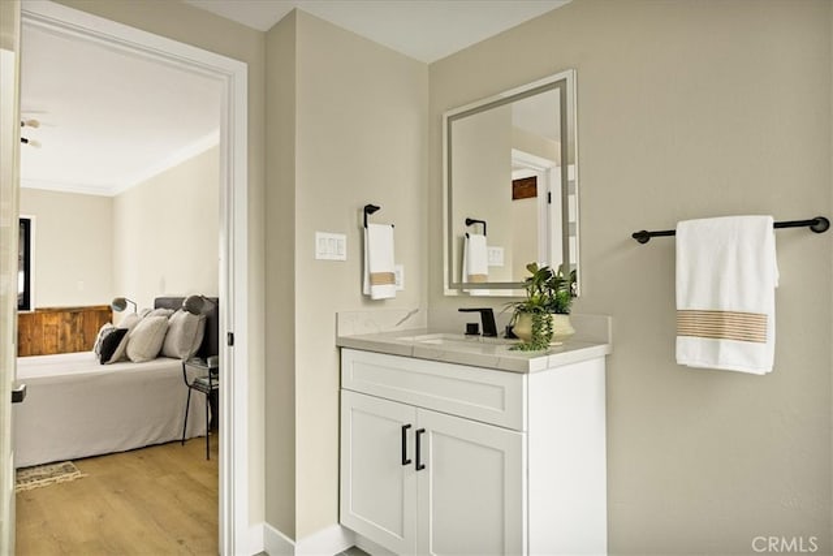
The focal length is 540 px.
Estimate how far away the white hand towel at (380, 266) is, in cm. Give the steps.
Edges: (380, 223), (380, 299)
Physical size: about 32.5 cm
Size in the image = 299 - 223 = 76 px
Depth = focal length * physical size / size in the image = 540 * 32.5 / 76 = 230.9 cm
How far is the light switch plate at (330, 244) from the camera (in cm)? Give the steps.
Edges: (314, 246), (347, 246)
Physical size: about 13.3 cm
Size in the image = 347 - 314 = 33 px
Depth = focal length * physical size / size in the image = 540 * 13.3 / 33 = 217.6 cm
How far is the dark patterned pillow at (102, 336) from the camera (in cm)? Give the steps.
Edges: (111, 322), (92, 351)
Physical size: about 27.4 cm
Size in the image = sqrt((111 - 92)^2 + (351 - 322)^2) = 35 px
Depth = focal length * physical size / size in the image = 540 * 27.4 / 35 = 422.7 cm
